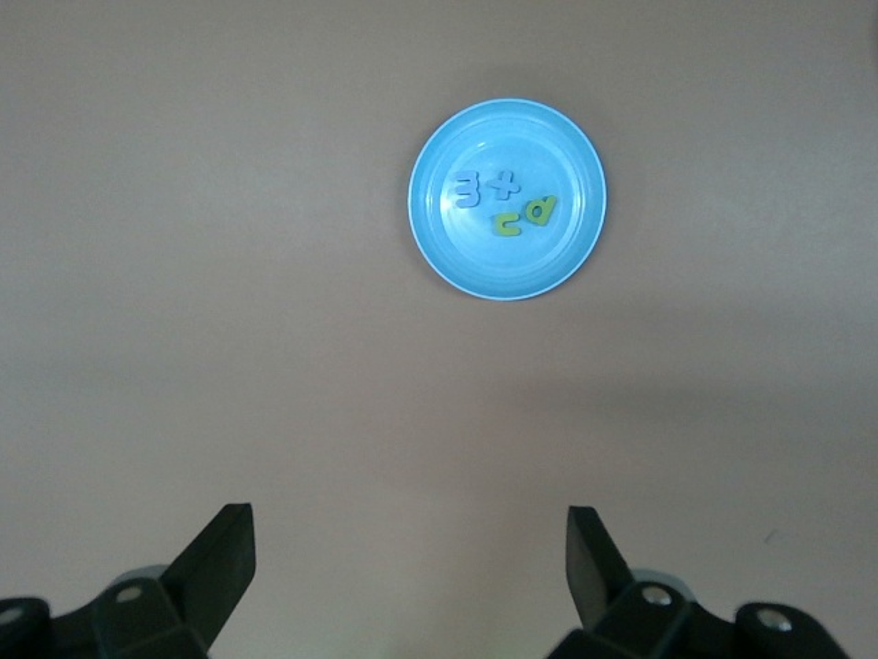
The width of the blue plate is twenty centimetres.
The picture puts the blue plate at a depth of fifty-six centimetres.
